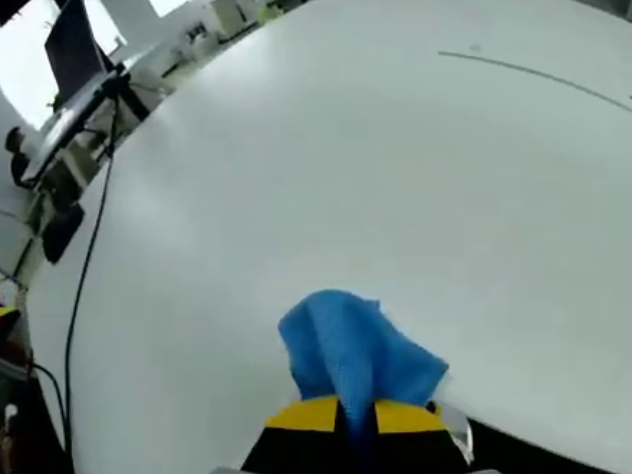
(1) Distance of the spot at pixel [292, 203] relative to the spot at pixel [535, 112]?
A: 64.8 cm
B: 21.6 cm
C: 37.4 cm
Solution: B
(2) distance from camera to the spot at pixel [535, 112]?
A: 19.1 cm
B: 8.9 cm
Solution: A
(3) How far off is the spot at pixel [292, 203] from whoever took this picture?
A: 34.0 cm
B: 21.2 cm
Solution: B
